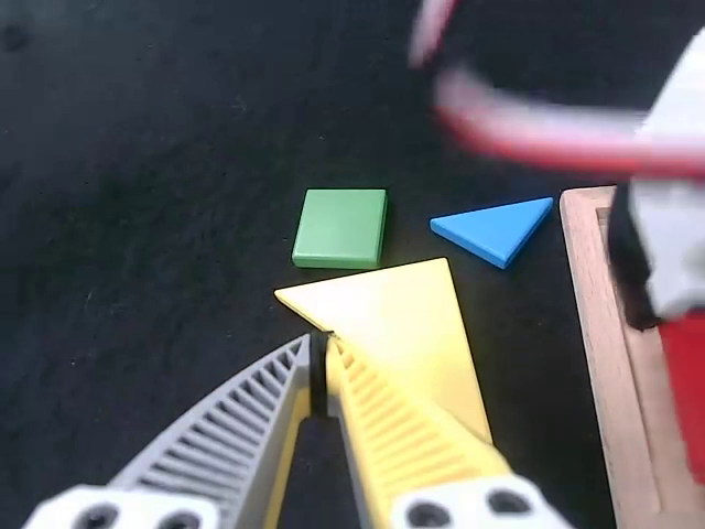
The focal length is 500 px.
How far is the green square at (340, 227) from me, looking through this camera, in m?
0.196
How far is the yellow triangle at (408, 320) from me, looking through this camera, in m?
0.175
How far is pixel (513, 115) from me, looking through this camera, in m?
0.217
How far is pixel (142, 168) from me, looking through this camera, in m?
0.248
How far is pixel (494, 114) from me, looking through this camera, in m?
0.219
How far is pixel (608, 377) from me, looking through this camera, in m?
0.155
